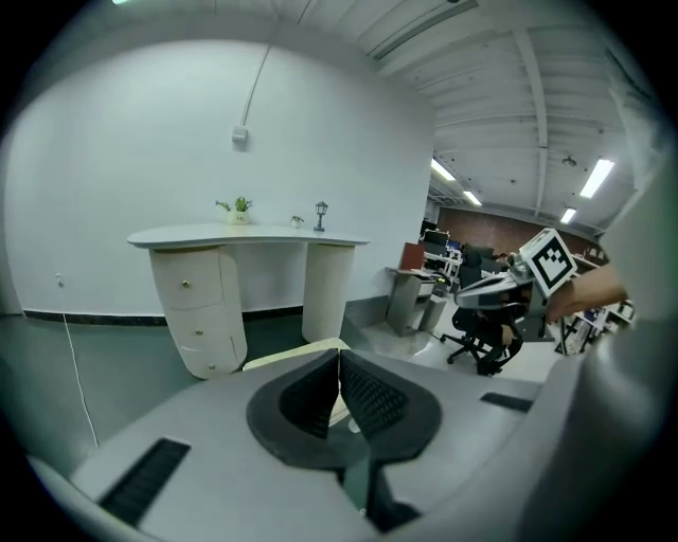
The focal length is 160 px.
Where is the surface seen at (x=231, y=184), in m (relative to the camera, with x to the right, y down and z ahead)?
(-0.699, -0.561, 0.856)

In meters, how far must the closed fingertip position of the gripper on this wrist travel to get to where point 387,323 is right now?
2.087

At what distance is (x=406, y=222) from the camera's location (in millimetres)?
1723

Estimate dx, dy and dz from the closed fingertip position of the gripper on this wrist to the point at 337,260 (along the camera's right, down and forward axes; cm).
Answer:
(-1.6, -10.7, 77.2)

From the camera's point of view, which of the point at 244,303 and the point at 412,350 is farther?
the point at 412,350

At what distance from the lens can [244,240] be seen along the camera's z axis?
1.779 feet

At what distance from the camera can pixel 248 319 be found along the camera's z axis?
47.35 inches

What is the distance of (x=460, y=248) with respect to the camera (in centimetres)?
464.8

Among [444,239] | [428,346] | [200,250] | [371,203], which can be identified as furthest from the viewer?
[444,239]

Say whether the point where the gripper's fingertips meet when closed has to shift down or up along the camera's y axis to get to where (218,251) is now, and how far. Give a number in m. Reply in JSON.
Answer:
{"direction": "up", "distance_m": 0.130}

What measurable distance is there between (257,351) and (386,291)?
153.7 centimetres

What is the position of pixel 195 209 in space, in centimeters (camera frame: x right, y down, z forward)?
(-92.3, -39.7, 78.9)

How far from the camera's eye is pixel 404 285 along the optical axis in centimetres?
175.5

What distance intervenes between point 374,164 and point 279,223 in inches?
39.73

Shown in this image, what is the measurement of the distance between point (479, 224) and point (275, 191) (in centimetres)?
627.3

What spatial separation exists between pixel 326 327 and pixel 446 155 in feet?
12.822

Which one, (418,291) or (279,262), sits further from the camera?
(418,291)

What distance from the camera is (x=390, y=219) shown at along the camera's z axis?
62.72 inches

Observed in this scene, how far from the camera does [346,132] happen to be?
1.077m

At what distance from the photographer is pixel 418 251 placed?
196.8 centimetres

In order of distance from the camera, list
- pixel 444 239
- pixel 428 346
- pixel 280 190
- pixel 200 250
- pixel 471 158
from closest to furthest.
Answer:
pixel 200 250, pixel 280 190, pixel 428 346, pixel 471 158, pixel 444 239

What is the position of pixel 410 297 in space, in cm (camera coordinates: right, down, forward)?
(78.2, 30.1, 165.0)

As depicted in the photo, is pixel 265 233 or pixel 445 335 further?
pixel 445 335

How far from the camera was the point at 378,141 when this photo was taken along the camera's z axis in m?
1.228

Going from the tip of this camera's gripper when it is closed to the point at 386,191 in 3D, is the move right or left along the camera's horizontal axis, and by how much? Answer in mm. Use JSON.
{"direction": "right", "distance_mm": 457}

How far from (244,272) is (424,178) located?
2.153 meters

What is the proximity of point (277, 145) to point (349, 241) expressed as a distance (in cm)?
86.8
